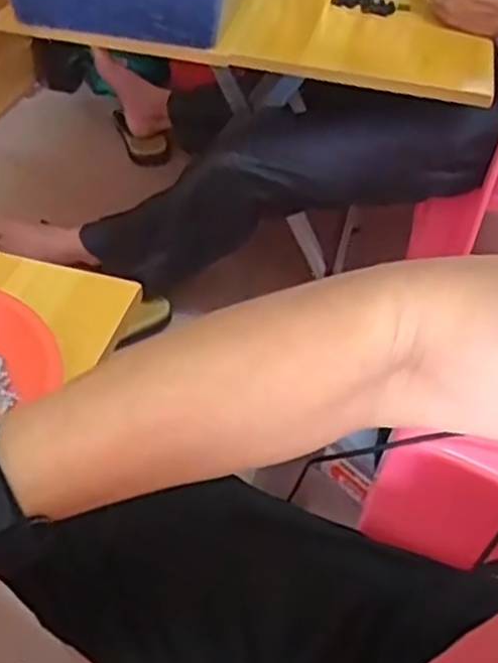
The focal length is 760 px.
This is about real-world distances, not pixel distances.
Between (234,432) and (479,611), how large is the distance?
0.869ft

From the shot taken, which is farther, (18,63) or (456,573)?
(18,63)

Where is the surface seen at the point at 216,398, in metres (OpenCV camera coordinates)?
(-0.013, 0.026, 0.299)

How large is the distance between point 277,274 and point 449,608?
2.677 ft

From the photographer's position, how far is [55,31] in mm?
894

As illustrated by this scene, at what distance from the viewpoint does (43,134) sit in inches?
68.45

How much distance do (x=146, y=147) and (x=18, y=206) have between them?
0.301 metres

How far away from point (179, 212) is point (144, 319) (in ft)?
0.601

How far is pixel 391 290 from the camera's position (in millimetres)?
306

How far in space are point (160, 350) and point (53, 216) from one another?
140.3cm

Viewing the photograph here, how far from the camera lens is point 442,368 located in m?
0.292

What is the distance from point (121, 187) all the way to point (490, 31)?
3.128 feet

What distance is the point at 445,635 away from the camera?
0.482 metres

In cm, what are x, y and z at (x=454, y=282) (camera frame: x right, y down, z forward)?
(7.8, -1.9, 29.2)

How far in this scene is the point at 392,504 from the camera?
50.5 centimetres

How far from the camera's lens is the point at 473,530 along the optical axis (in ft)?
1.585

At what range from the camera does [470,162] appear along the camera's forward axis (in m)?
0.963

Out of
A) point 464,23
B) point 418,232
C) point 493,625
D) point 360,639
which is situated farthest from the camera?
point 418,232

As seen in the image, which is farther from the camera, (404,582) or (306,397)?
(404,582)

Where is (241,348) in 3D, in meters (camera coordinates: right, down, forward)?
(-0.003, 0.006, 0.300)

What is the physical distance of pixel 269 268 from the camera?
1.234 m

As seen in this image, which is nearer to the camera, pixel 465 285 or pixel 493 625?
pixel 465 285

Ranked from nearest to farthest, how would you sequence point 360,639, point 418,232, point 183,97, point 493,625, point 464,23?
point 493,625 → point 360,639 → point 464,23 → point 418,232 → point 183,97
